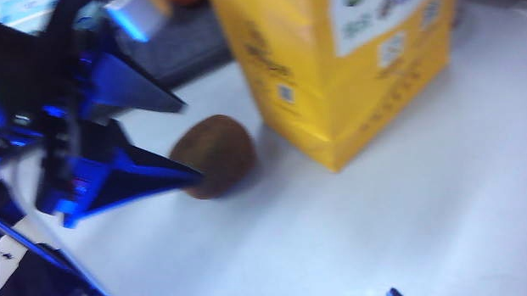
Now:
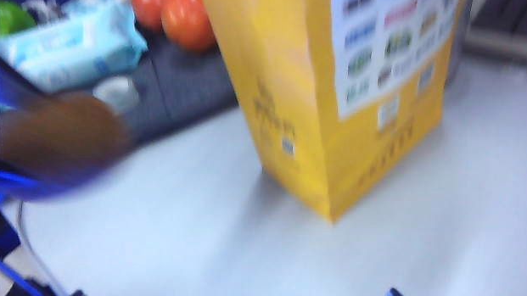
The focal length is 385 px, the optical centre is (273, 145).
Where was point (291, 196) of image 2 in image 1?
[293, 146]
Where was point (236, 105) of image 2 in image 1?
[231, 59]
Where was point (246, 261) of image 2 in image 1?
[248, 215]
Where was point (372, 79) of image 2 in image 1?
[372, 11]
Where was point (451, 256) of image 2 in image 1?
[458, 200]
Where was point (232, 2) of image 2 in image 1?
out of view
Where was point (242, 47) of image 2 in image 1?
out of view
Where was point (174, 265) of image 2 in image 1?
[176, 222]
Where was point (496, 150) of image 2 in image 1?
[504, 90]
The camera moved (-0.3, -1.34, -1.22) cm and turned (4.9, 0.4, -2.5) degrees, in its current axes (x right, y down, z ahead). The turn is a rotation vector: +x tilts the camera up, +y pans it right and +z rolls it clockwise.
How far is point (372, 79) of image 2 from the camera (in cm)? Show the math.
In image 1: (372, 11)
Lens distortion: small
Without the rotation = (372, 11) rotated by (-4.9, -0.4, 2.5) degrees = (372, 51)
Disparity in y = 51 - 79 = -28 px
Pixels from centre = 51 - 145 = -94 px
Depth = (focal length * move down - pixels from centre * move ahead) / disparity = (385 * (-1.34) - (-94) * (-1.22)) / (-28) = (-515.9 - 114.68) / (-28) = -630.58 / (-28) = 22.5 cm
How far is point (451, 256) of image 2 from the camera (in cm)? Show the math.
In image 1: (458, 200)
Lens distortion: small
Without the rotation = (458, 200) rotated by (-4.9, -0.4, 2.5) degrees = (454, 242)
Disparity in y = 242 - 256 = -14 px
Pixels from centre = 242 - 145 = 97 px
Depth = (focal length * move down - pixels from centre * move ahead) / disparity = (385 * (-1.34) - 97 * (-1.22)) / (-14) = (-515.9 - (-118.34)) / (-14) = -397.56 / (-14) = 28.4 cm
